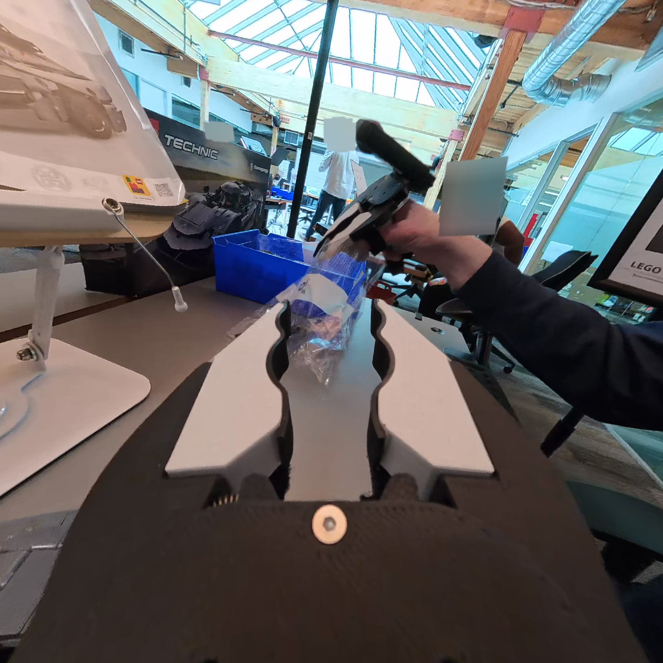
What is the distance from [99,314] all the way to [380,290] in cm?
219.3

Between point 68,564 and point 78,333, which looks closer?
point 68,564

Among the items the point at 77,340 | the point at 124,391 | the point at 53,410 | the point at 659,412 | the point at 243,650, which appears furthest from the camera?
the point at 659,412

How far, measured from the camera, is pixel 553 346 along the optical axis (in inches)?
14.77

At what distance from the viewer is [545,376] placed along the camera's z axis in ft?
1.324

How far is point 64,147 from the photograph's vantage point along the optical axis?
19.4 cm

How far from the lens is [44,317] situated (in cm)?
24.0

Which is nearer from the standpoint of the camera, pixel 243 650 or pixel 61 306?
pixel 243 650

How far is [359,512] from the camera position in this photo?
51 mm

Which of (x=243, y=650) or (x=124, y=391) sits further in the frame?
(x=124, y=391)

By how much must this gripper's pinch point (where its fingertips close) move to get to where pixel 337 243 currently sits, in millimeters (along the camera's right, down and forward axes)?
(8, -108, 237)

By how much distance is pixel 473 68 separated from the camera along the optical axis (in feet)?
14.176

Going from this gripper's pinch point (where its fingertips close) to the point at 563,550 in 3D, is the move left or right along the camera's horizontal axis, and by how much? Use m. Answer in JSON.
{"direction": "right", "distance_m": 0.041}

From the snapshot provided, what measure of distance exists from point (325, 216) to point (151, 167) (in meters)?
2.538

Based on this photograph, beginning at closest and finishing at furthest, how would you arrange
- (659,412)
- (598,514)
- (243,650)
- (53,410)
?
1. (243,650)
2. (53,410)
3. (659,412)
4. (598,514)

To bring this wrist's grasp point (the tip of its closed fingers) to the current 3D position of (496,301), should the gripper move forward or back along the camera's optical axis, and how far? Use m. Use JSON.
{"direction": "forward", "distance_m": 0.231}

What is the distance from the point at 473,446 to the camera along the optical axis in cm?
6.6

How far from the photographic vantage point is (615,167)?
274.7cm

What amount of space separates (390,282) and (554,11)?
310.4 centimetres

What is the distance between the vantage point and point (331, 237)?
0.420 meters

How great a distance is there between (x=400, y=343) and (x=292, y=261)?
1.378ft

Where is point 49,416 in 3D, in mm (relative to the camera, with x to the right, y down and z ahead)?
(-236, 71, 233)

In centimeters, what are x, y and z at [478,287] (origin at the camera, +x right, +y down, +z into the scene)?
(20.4, -6.1, 38.4)

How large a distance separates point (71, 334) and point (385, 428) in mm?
419

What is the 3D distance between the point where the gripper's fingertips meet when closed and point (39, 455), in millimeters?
246

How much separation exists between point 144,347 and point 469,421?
38.4 centimetres

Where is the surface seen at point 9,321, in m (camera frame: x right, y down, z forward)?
(-0.379, -0.012, 0.328)
